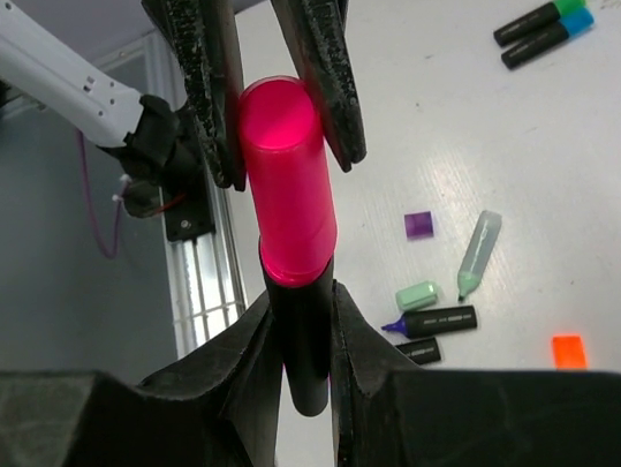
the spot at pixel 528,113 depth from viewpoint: 0.518 metres.
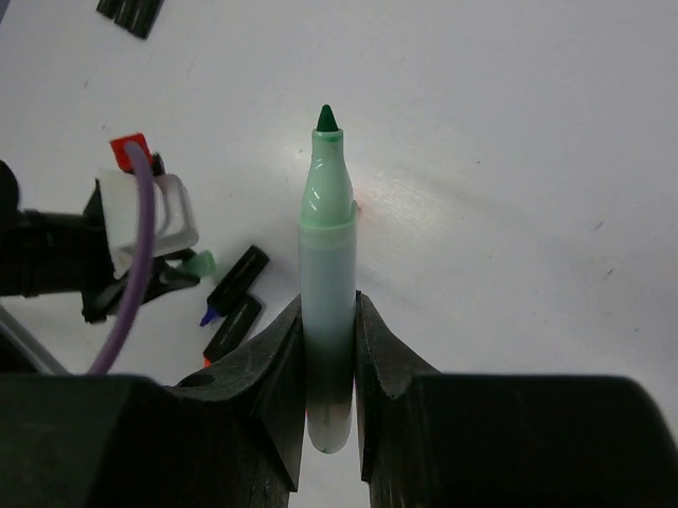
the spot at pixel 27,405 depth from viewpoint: 0.033 metres.
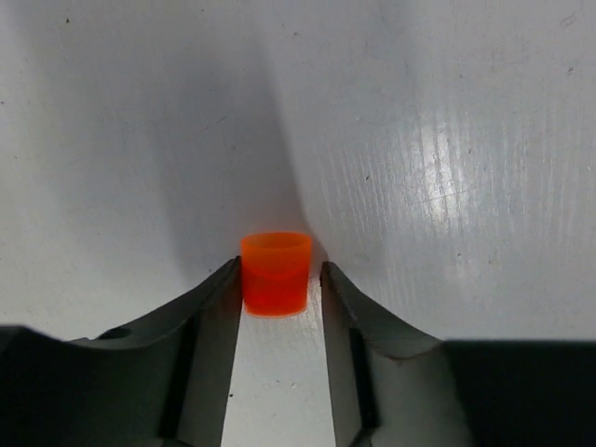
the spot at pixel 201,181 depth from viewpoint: 0.139 metres.
